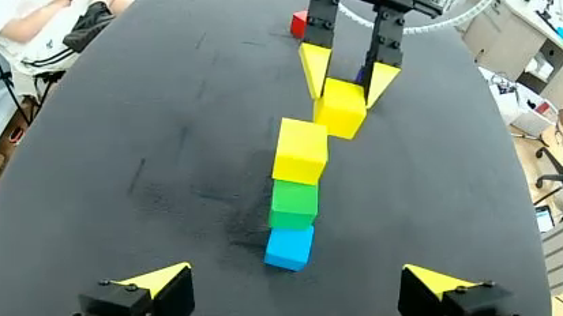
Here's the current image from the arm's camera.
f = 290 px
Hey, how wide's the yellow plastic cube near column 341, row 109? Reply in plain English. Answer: About 0.035m, judging by the image.
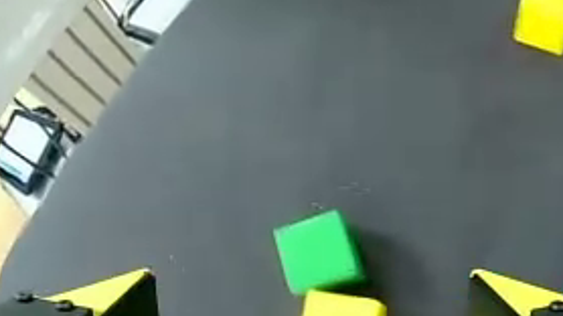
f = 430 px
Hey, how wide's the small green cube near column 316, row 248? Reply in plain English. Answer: About 0.031m, judging by the image.
